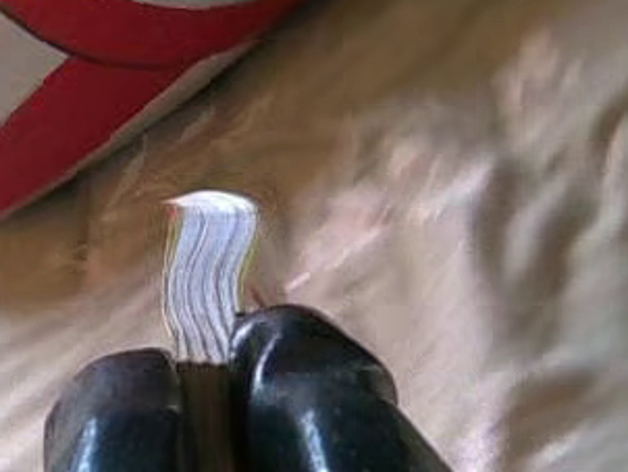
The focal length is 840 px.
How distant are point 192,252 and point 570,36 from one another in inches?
14.91

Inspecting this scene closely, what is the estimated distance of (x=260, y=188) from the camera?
53.1cm

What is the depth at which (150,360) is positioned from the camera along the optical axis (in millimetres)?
82

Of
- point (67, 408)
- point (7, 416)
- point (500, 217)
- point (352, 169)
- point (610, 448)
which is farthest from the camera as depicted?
point (7, 416)

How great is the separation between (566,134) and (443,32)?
4.75 inches

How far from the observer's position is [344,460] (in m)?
0.07

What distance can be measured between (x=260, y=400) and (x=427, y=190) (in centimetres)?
37.0

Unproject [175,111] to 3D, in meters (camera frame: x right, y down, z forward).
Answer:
(-0.106, -0.093, 0.630)

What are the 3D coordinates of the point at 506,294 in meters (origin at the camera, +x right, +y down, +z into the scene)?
(0.083, 0.027, 0.379)

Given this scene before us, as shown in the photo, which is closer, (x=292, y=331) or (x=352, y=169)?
(x=292, y=331)

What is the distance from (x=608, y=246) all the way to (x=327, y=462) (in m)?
0.33

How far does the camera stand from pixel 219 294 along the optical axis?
0.344 ft

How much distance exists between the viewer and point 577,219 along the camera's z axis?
1.257 ft

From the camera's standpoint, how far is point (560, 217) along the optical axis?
38.8cm

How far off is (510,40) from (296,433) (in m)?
0.43

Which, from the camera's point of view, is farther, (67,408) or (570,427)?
(570,427)

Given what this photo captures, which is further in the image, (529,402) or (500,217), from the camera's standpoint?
(500,217)

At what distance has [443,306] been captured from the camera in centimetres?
39.4

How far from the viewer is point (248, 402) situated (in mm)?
84

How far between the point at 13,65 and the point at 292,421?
52.1 centimetres

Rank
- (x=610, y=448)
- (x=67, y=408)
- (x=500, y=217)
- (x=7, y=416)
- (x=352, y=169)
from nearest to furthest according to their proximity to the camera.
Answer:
(x=67, y=408), (x=610, y=448), (x=500, y=217), (x=352, y=169), (x=7, y=416)

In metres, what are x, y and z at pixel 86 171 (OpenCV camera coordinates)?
(-0.190, -0.053, 0.678)

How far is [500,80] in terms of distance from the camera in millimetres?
457
